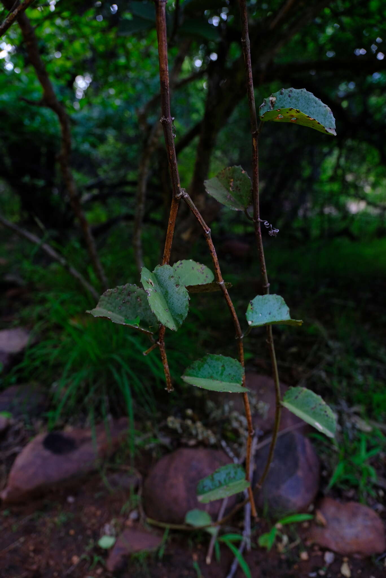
Between the leaf with holes @ column 298, row 110 and the small stone @ column 131, row 546, the one that lies farther from the camera is the small stone.
For the rock @ column 181, row 484, the width is seventeen centimetres.
The physical length of the leaf with holes @ column 298, row 110 comes to roughly five centimetres.
The actual distance between the small stone @ column 131, row 546 and the leaf with holes @ column 298, row 110 is close to seventy centimetres.
